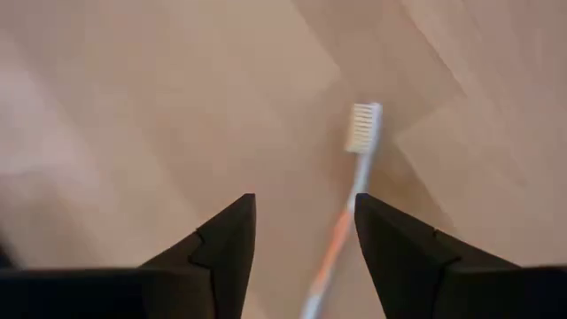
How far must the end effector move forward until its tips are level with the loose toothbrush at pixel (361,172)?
6.5 centimeters
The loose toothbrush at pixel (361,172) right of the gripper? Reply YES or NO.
YES
